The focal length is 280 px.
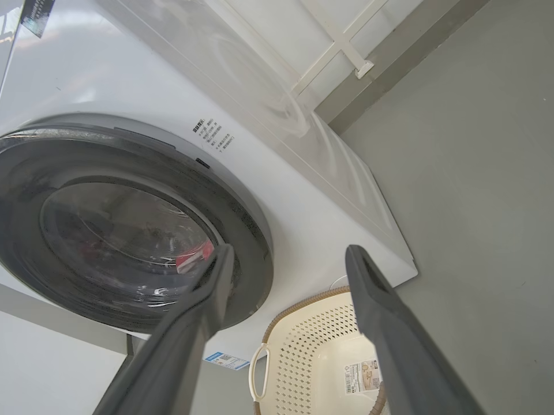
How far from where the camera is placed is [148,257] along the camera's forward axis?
63.3 centimetres

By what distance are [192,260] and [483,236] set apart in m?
0.59

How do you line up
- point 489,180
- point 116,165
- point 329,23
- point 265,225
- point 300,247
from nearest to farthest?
point 116,165 → point 265,225 → point 300,247 → point 489,180 → point 329,23

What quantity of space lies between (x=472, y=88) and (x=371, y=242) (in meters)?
0.60

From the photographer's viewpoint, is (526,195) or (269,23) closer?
(526,195)

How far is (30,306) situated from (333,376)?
1757mm

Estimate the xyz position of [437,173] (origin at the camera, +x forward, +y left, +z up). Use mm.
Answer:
(698, -395, 83)

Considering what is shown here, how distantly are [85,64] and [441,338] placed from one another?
0.65 m

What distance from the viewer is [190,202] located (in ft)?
1.29

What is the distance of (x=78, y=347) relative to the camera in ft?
4.96

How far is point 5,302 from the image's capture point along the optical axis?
4.715ft

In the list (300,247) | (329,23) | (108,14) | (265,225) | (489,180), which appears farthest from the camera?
(329,23)

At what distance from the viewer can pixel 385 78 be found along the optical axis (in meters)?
1.09

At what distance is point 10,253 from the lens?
46.3 centimetres

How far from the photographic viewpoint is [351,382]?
0.54 m

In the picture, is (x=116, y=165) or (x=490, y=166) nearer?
(x=116, y=165)

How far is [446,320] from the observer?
1.576ft

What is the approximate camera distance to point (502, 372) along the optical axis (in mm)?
375

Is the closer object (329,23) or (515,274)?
(515,274)

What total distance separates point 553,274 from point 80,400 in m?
2.21

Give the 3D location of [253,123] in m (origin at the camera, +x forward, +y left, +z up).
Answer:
(0.401, 0.033, 0.116)

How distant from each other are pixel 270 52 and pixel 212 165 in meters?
1.01

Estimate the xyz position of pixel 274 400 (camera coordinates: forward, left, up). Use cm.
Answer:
(53.5, 0.7, -38.8)
